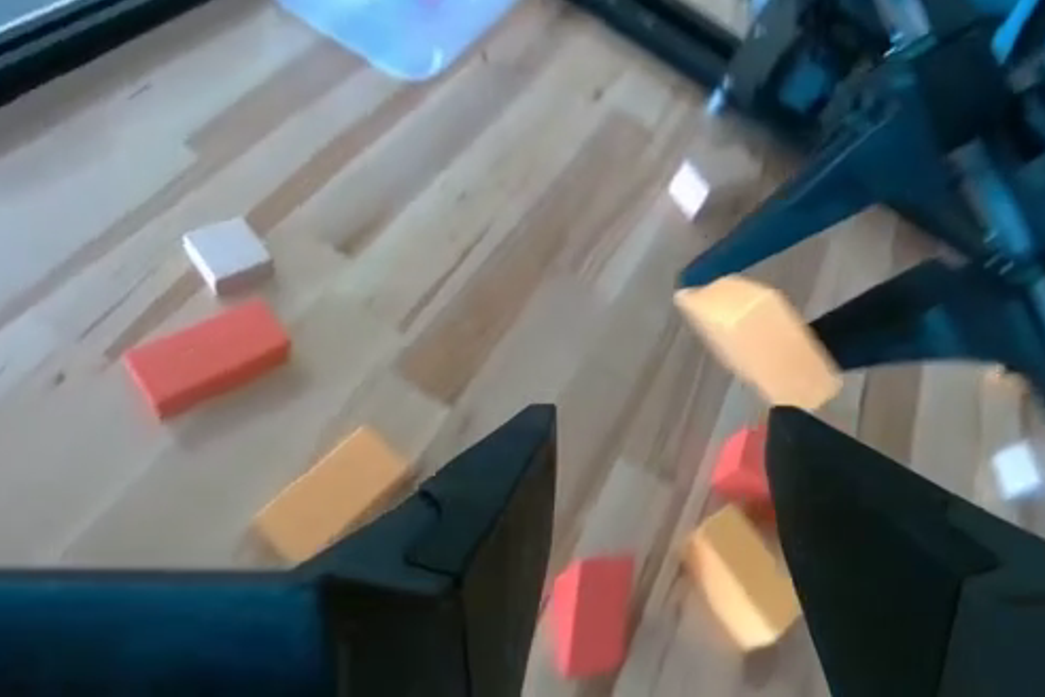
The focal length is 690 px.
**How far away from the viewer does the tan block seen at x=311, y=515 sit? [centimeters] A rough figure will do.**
The camera is 29 centimeters from the tan block seen at x=311, y=515.

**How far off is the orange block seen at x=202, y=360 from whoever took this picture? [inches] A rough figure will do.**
That's 12 inches.

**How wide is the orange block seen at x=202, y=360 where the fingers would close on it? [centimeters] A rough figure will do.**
It's about 3 centimeters across.

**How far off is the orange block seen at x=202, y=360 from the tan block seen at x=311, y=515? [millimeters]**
Best guess: 86 millimeters.

